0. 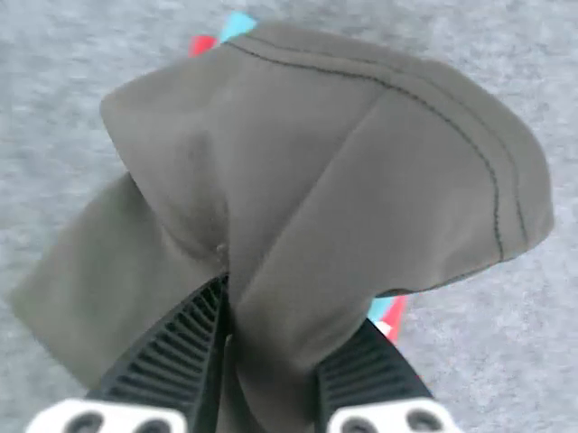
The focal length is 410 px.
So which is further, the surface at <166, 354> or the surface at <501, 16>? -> surface at <501, 16>
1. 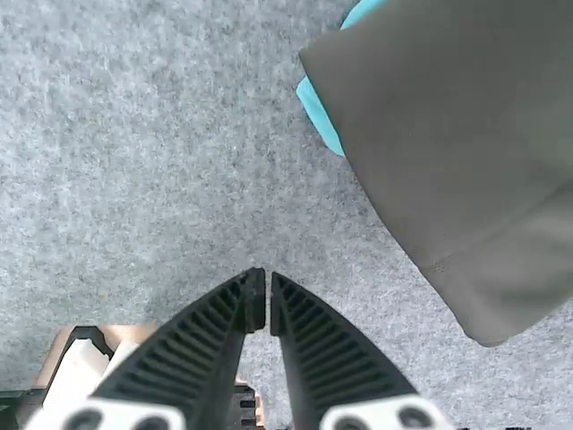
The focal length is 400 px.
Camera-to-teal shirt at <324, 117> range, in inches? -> 7
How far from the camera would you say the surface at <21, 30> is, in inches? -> 7
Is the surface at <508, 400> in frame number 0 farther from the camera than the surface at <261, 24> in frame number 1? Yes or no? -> Yes
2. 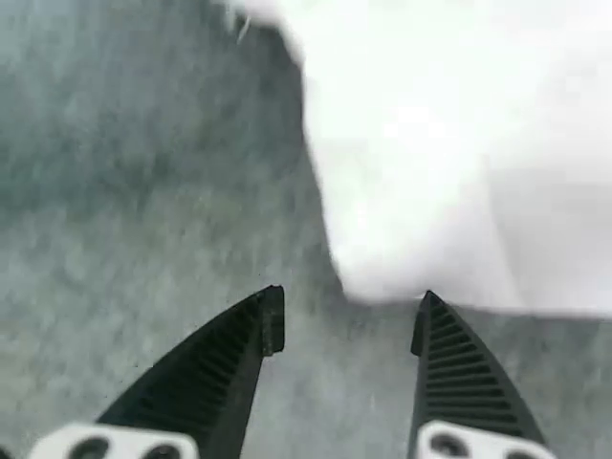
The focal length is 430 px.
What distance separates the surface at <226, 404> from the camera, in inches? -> 3
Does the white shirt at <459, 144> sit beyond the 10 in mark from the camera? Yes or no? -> No
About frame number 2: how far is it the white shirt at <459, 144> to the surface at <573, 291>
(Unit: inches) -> 3
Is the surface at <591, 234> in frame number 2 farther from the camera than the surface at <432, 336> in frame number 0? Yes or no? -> No
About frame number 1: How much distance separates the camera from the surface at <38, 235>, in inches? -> 9
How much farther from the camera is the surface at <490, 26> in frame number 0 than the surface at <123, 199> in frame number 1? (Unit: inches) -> 2
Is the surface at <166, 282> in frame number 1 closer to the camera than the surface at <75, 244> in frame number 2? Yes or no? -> No
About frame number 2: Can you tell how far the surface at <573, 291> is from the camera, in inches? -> 6
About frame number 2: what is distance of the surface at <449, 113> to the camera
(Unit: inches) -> 5
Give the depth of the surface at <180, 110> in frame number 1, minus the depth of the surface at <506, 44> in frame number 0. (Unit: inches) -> -3
